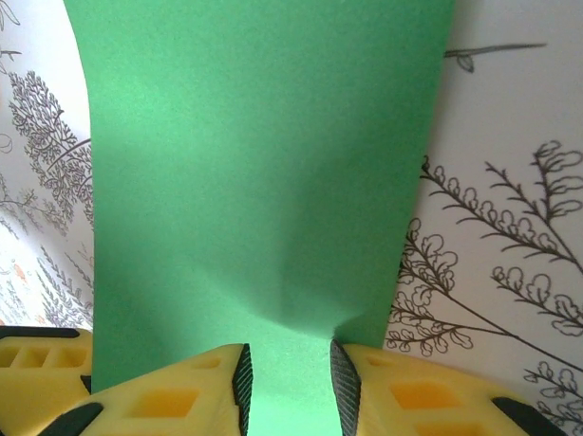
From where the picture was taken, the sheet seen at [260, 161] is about 3.1in away.
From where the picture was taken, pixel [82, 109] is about 4.5in away.
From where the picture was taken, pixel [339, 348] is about 3.3in away.
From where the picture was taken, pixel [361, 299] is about 3.1in away.
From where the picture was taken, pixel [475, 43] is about 1.9in away.
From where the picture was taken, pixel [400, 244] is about 2.7in away.
